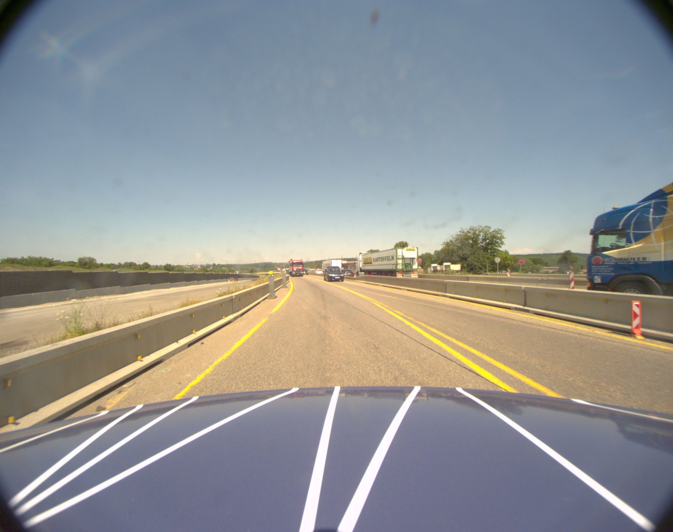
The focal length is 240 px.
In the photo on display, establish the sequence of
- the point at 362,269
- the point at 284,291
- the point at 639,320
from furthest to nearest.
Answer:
the point at 362,269
the point at 284,291
the point at 639,320

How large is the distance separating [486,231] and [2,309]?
8984 cm

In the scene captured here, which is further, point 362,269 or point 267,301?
point 362,269

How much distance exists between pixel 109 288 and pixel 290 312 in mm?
53487

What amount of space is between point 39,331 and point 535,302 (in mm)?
23766

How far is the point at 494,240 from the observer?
7021 centimetres

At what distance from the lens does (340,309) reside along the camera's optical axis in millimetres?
9308

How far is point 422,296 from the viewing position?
1261 centimetres

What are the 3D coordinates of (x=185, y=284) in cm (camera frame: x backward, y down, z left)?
(-7568, 491, 4885)

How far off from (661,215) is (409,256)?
644 inches

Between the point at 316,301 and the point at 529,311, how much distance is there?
26.4 feet

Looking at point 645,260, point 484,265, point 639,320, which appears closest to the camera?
point 639,320

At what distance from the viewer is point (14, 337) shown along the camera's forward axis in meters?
12.2

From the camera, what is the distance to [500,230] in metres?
68.3

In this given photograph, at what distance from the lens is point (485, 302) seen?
8684 millimetres

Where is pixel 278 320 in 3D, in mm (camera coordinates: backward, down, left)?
(-7781, 1698, 1956)

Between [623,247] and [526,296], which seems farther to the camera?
[623,247]

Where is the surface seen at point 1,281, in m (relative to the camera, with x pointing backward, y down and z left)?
(-27.75, 1.57, 39.44)

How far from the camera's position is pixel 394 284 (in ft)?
54.4

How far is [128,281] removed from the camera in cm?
4964

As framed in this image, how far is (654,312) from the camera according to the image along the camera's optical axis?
4.36 meters

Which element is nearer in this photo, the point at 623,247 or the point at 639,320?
the point at 639,320

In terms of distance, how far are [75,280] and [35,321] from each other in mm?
28923
